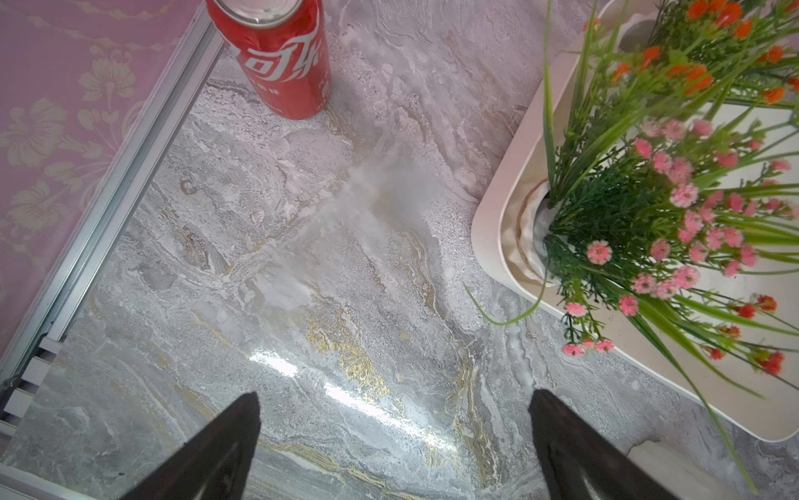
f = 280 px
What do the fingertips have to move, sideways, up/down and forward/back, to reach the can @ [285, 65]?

Shift 7 centimeters to the left, 10 centimeters up and 14 centimeters forward.

